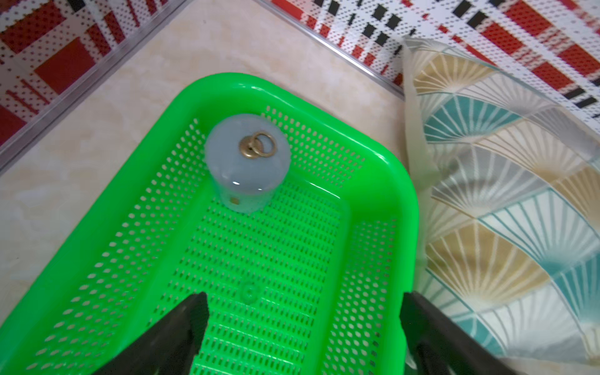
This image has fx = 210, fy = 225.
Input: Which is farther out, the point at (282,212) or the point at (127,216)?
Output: the point at (282,212)
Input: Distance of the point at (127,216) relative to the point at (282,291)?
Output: roughly 17.3 cm
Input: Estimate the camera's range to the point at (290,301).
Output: roughly 25.3 cm
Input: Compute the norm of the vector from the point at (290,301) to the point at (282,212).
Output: roughly 10.2 cm
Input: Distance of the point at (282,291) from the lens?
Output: roughly 25.3 cm
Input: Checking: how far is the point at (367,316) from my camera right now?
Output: roughly 21.6 cm
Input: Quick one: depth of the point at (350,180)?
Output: roughly 28.2 cm
